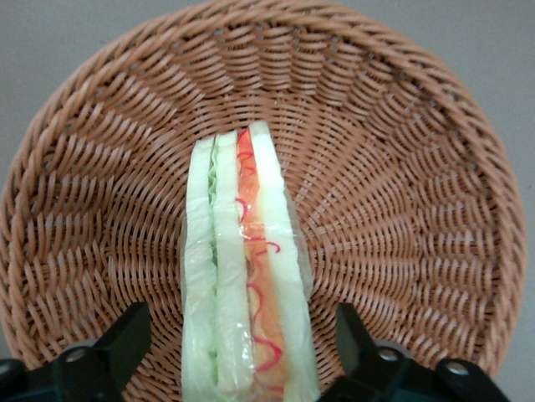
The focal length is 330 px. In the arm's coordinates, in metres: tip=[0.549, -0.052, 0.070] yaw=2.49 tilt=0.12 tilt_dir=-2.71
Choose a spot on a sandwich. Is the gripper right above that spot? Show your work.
Sandwich: at (247, 277)
Going straight down, the gripper lands at: (245, 309)
Offset right in the image ≈ 0.001 m
Offset up in the image ≈ 0.026 m
Image right, in the arm's axes = (cos(yaw), sin(yaw)) = (cos(2.49), sin(2.49)) = (-0.795, 0.606)
Image up, in the arm's axes = (-sin(yaw), cos(yaw)) = (-0.606, -0.795)
Move = offset right · image right + offset up · image up = 0.001 · (-0.795, 0.606) + 0.026 · (-0.606, -0.795) = (-0.017, -0.020) m
Goal = tip + move = (0.549, -0.052) + (-0.017, -0.020) = (0.532, -0.072) m
Length of the move = √((-0.017)² + (-0.020)²) = 0.026 m
Lined up (within 0.02 m)? 0.026 ≥ 0.02, so no
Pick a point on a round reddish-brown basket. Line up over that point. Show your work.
Round reddish-brown basket: at (401, 202)
Going straight down, the gripper lands at: (245, 309)
Offset right in the image ≈ 0.106 m
Offset up in the image ≈ 0.049 m
Image right, in the arm's axes = (cos(yaw), sin(yaw)) = (cos(2.49), sin(2.49)) = (-0.795, 0.606)
Image up, in the arm's axes = (-sin(yaw), cos(yaw)) = (-0.606, -0.795)
Move = offset right · image right + offset up · image up = 0.106 · (-0.795, 0.606) + 0.049 · (-0.606, -0.795) = (-0.114, 0.025) m
Goal = tip + move = (0.549, -0.052) + (-0.114, 0.025) = (0.435, -0.027) m
Length of the move = √((-0.114)² + 0.025²) = 0.117 m
Lined up before moving (within 0.02 m)? 0.117 ≥ 0.02, so no
